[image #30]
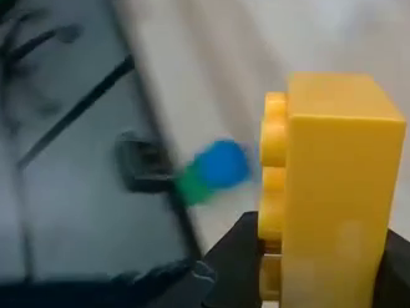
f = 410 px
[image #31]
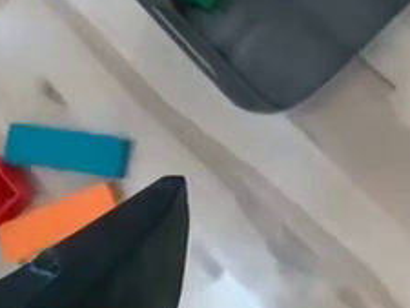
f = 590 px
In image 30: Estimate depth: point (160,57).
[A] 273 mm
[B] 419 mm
[B]

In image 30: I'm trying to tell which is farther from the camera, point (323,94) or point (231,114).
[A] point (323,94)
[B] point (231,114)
[B]

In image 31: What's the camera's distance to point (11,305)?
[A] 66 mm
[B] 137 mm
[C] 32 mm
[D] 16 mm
[A]

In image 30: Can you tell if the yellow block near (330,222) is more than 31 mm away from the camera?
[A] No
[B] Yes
[B]

